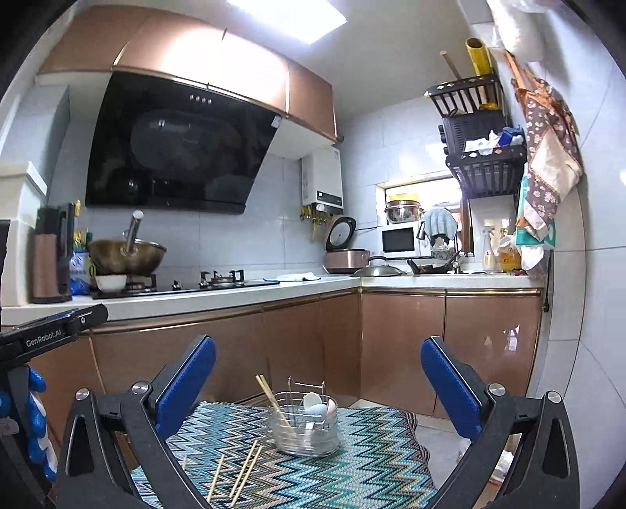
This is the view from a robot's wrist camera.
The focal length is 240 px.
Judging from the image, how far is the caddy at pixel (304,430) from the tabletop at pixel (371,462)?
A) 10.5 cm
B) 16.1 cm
B)
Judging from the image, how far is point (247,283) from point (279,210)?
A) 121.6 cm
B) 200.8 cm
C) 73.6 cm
C)
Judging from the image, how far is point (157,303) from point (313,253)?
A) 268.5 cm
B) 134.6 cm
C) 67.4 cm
B)
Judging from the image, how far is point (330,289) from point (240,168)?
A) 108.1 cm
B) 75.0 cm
B)
